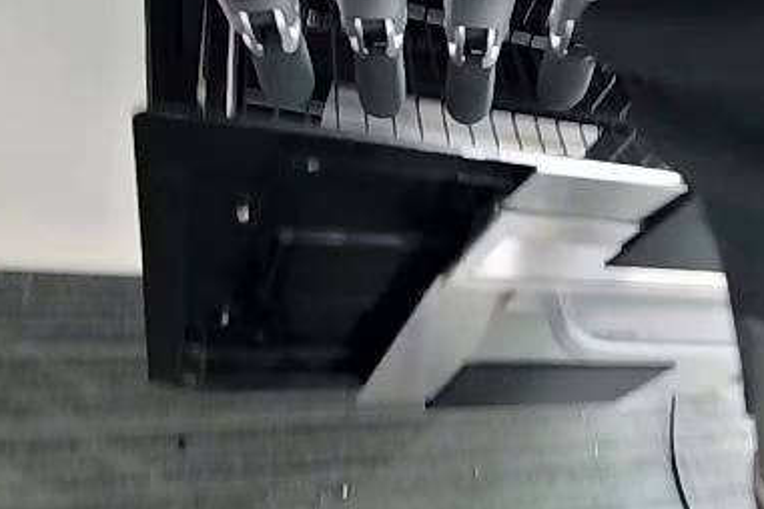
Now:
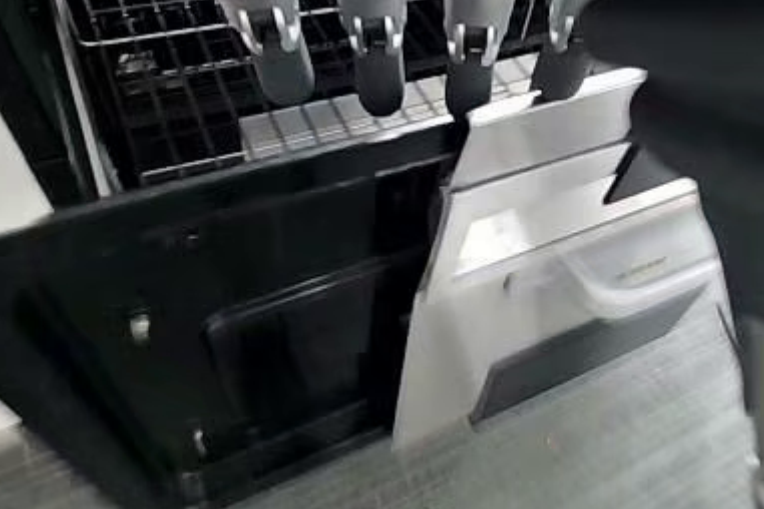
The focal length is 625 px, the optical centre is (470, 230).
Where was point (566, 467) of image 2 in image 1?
[483, 498]
